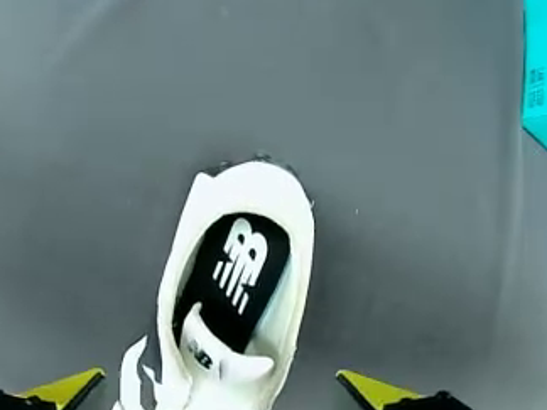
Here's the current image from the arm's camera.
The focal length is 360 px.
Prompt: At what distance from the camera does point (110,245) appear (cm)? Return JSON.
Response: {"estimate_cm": 25.0}

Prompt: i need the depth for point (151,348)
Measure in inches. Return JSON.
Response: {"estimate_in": 10.0}

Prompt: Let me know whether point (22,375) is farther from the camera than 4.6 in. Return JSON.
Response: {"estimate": true}

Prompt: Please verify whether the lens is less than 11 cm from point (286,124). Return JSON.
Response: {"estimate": false}

